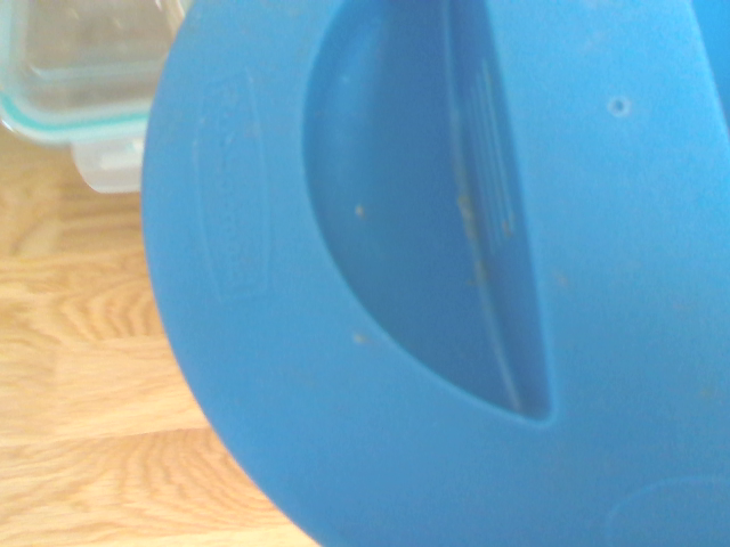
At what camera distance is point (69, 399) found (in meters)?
0.360

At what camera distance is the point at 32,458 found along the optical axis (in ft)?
1.157

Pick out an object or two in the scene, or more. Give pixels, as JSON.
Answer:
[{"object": "blue lid", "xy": [456, 285]}]

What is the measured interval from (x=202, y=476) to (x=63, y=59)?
22.5 centimetres

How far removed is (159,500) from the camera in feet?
1.142

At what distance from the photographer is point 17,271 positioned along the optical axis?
1.237 feet

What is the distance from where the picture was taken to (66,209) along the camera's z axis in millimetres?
387

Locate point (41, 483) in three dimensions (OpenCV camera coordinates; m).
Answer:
(-0.162, 0.105, 0.350)

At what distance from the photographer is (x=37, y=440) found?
355 mm

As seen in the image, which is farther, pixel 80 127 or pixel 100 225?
pixel 100 225

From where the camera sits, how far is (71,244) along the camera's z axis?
38.1 centimetres

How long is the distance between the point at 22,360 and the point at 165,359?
74mm

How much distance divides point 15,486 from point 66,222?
14.0cm

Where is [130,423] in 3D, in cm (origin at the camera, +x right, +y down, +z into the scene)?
(-12.0, 7.6, 35.7)

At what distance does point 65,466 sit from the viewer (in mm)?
352

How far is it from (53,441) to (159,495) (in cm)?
6.1
